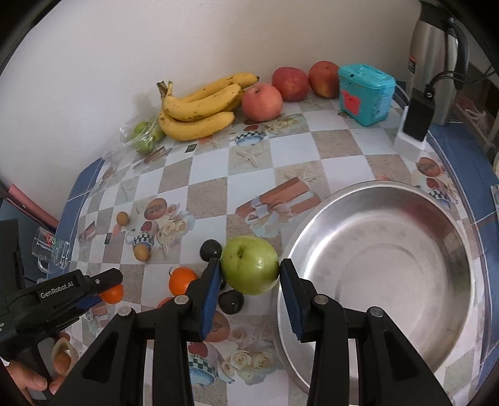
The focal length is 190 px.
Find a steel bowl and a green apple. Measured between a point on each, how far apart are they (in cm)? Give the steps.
Steel bowl: at (380, 243), depth ≈ 17.0 cm
Green apple: at (248, 261), depth ≈ 10.6 cm
Difference across the image ≈ 14.2 cm
Depth difference = 17.0 - 10.6 = 6.4 cm
Straight-line distance = sqrt(difference across the image^2 + depth difference^2) = sqrt(14.2^2 + 6.4^2) = 15.6 cm
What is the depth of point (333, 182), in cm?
21.8
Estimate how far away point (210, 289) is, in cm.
8.7
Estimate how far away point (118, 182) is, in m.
0.362
